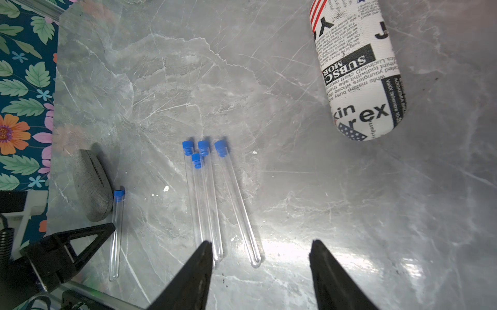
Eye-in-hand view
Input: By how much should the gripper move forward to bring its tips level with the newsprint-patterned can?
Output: approx. 4.3 inches
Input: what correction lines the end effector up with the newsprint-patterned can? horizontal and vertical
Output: 3.5 inches right / 3.2 inches up
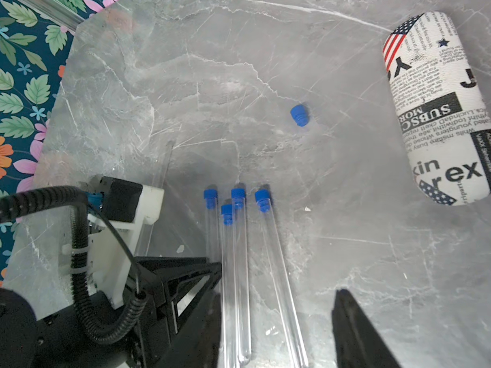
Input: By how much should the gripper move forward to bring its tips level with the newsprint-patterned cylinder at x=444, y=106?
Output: approx. 5.4 inches
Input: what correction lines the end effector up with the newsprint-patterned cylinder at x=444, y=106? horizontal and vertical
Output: 5.2 inches right / 0.9 inches up
